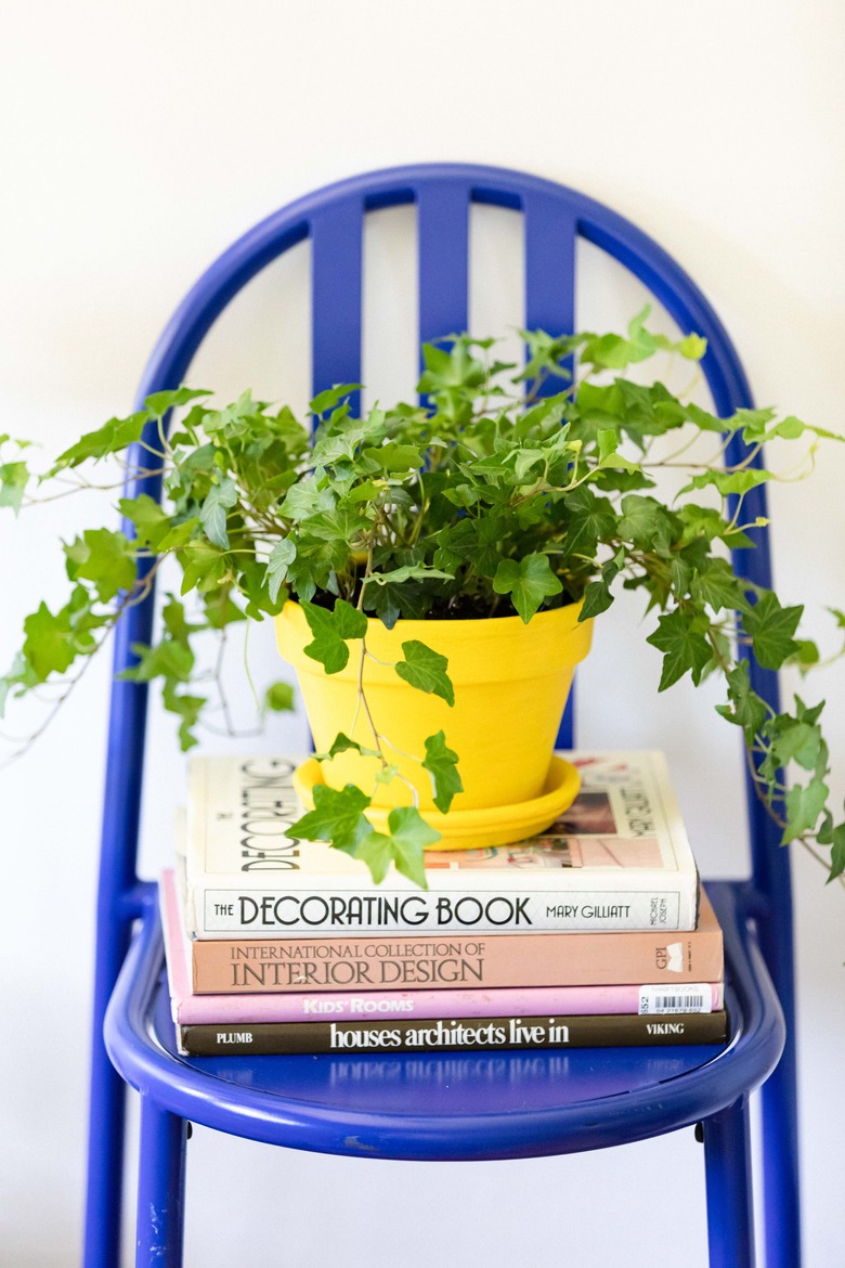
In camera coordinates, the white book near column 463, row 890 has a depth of 103.5 centimeters.
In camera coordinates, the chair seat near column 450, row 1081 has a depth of 100.7 centimeters.
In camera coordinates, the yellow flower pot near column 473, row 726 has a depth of 105.9 centimeters.
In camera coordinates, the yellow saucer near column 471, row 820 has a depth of 107.3 centimeters.
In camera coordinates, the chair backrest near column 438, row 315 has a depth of 127.2 centimeters.
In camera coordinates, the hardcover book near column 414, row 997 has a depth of 103.4 centimeters.
